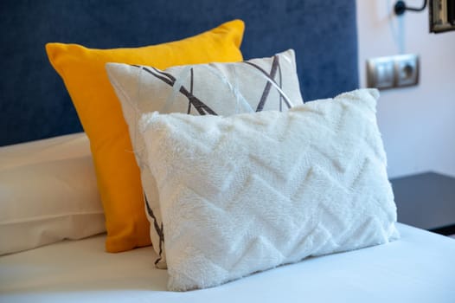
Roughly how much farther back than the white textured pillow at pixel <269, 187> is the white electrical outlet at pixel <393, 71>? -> approximately 1.05 meters
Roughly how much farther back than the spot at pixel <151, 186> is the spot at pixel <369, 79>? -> approximately 0.91 meters
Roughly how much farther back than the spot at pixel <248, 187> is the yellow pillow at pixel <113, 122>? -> approximately 0.27 meters
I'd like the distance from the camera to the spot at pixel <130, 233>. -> approximately 2.00 meters
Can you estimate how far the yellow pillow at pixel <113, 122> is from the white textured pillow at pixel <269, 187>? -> approximately 0.43 meters
